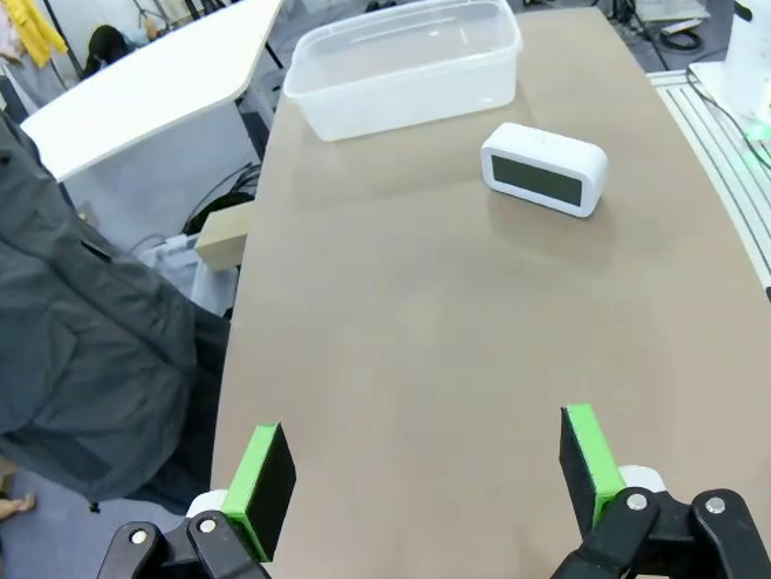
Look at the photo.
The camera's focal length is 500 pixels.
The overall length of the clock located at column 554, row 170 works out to 14.1 centimeters.
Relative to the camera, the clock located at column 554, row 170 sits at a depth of 50.3 centimeters.
